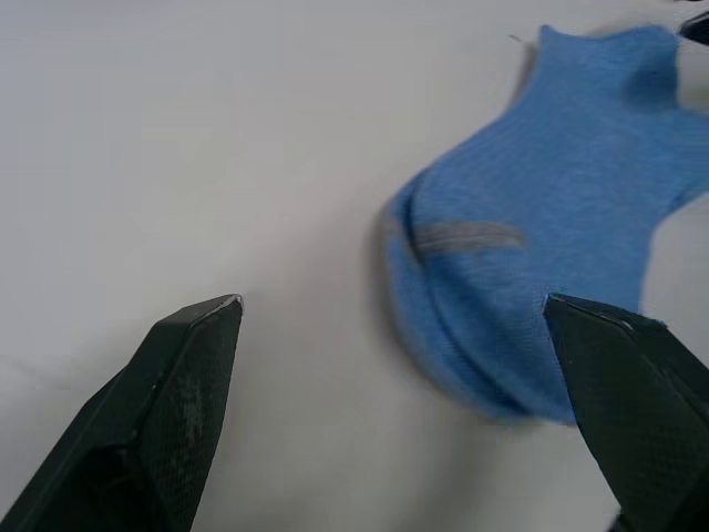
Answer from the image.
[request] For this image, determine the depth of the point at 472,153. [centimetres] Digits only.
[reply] 15.8
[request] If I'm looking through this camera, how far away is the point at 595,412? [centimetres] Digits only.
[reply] 7.9
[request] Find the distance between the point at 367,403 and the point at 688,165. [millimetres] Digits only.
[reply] 199
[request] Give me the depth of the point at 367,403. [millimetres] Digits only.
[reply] 110
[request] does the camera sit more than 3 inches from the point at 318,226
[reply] Yes.
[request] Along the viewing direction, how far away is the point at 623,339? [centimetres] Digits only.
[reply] 7.2
